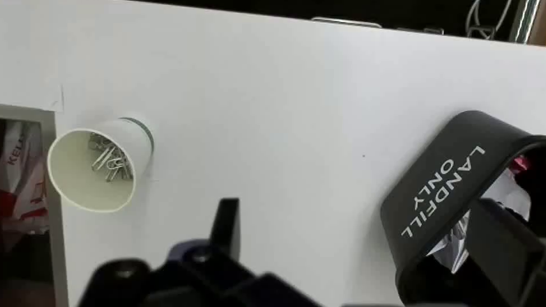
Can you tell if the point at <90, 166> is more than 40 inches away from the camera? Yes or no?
No

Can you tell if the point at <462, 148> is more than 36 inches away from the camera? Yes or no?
No

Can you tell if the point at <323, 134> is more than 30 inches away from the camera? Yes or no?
No

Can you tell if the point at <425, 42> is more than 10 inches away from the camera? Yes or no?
Yes

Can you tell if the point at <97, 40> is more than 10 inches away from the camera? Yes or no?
Yes

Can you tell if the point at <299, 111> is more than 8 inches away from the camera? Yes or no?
Yes

